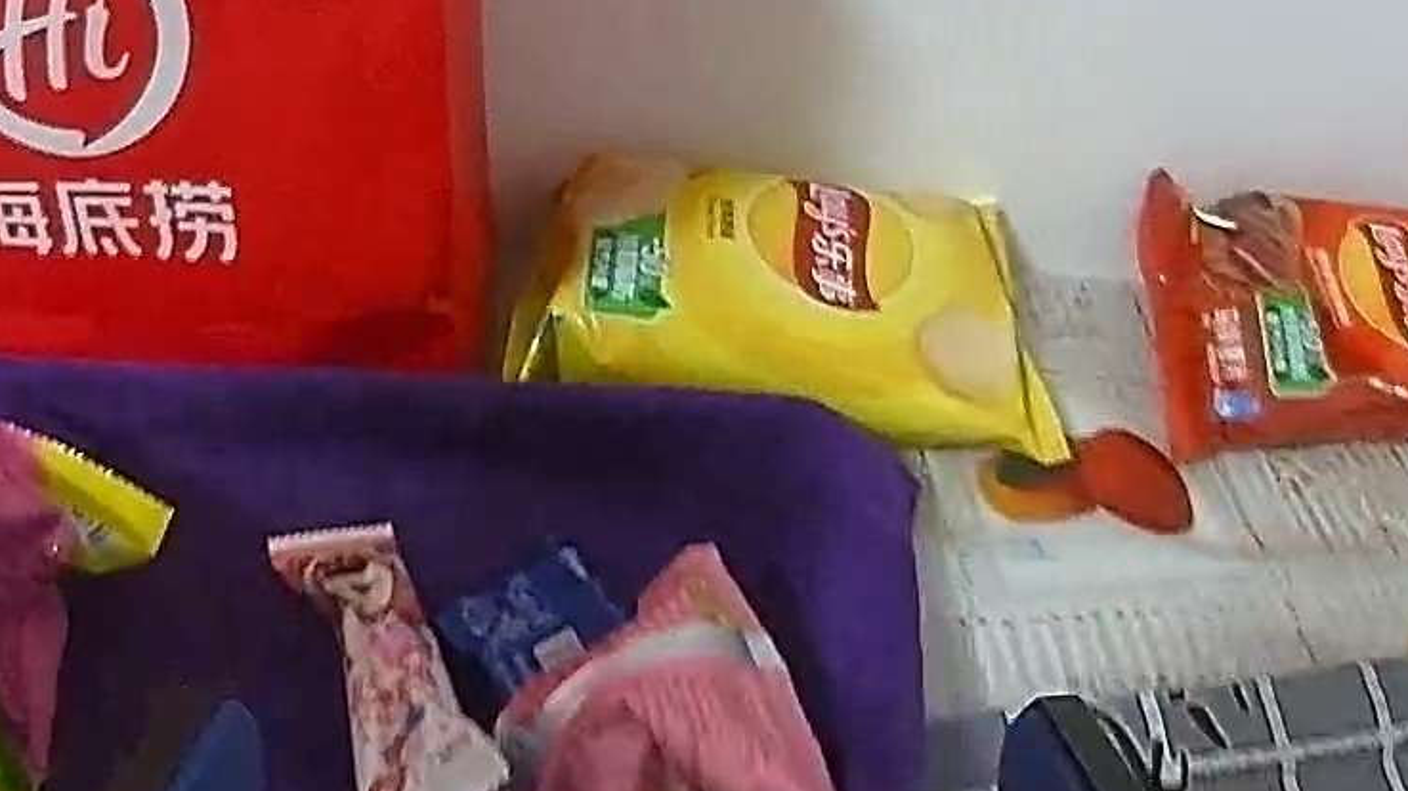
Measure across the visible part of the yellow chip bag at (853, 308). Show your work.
Actual size: about 17.0 cm
Opposite edges: (541, 252), (1024, 339)
Size in the image = sqrt((1024 - 541)^2 + (339 - 252)^2) = 491 px
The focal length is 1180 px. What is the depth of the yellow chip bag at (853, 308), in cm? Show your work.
Depth = focal length * actual size / size in the image = 1180 * 17.0 / 491 = 40.9 cm
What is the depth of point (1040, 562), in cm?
36.2
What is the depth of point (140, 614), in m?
0.318
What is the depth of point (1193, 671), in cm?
32.9
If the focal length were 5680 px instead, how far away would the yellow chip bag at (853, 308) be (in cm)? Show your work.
Depth = focal length * actual size / size in the image = 5680 * 17.0 / 491 = 196.7 cm
